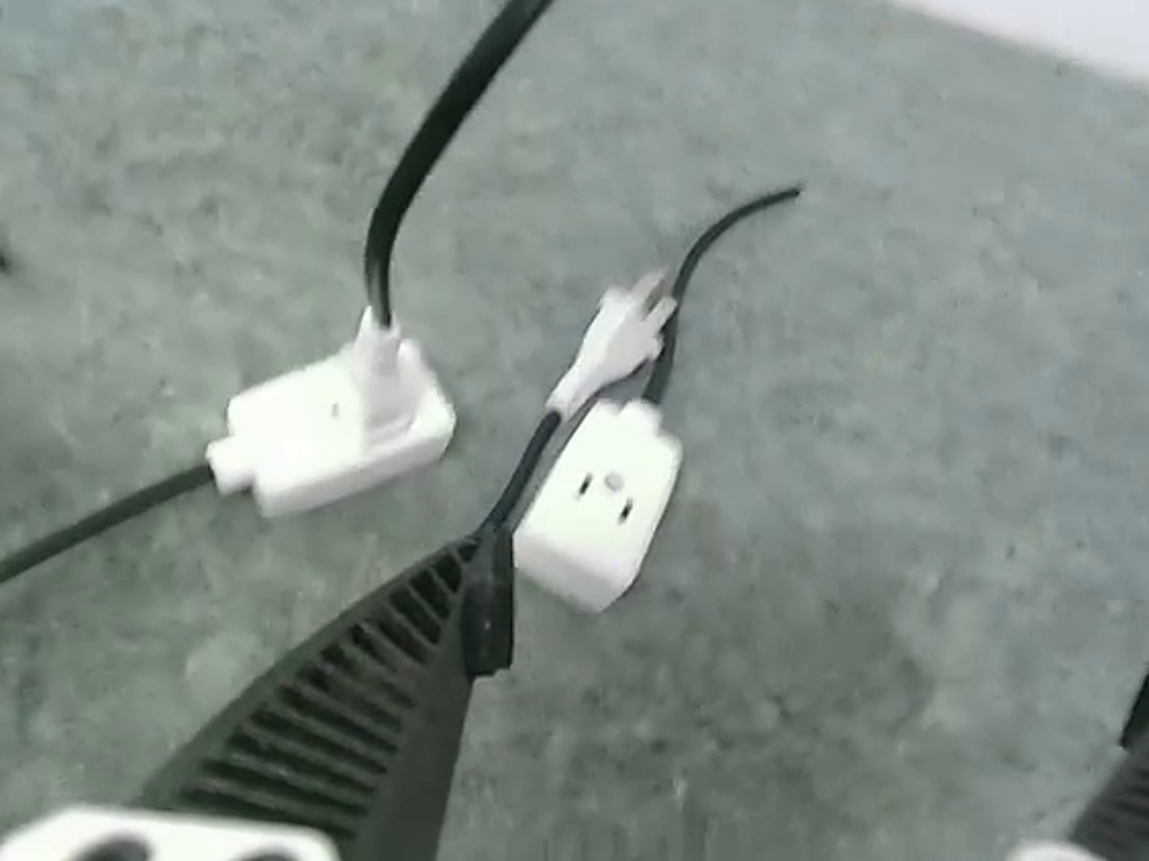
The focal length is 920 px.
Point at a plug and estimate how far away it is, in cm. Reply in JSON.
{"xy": [582, 539], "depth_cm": 22.5}
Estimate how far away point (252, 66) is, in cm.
30.6
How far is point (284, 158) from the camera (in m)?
0.289
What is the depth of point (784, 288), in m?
0.326
